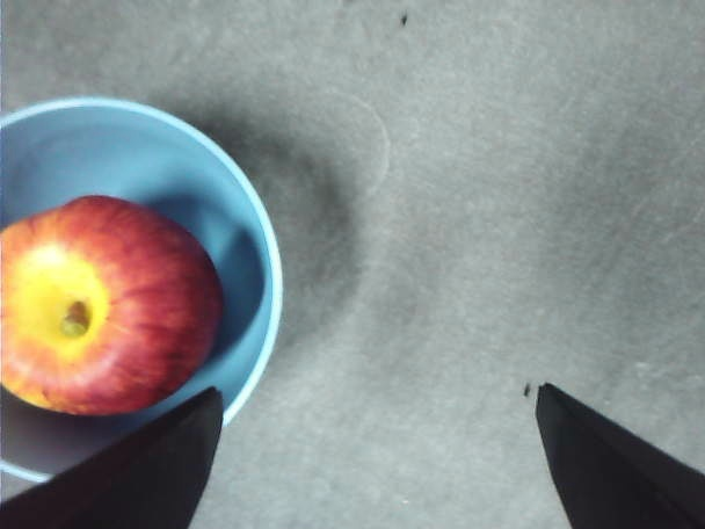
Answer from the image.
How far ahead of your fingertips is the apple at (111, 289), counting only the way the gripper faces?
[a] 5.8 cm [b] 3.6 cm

b

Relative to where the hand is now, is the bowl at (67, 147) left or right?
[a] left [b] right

a

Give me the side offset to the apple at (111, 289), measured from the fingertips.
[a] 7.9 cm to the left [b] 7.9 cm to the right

a

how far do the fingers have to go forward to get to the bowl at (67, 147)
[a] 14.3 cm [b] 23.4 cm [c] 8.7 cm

c

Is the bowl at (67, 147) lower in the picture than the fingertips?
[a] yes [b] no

b

